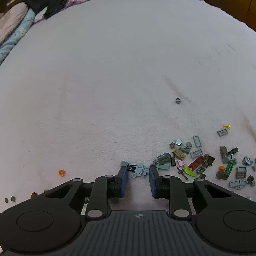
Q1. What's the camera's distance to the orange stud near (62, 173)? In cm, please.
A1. 15.2 centimetres

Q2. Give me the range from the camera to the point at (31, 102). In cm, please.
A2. 22.9 centimetres

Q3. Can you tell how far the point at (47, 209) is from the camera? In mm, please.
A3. 55 millimetres

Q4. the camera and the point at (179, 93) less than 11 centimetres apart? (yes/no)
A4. no

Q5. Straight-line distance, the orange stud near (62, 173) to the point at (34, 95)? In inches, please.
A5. 7.0 inches

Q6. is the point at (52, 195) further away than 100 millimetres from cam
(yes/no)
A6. no

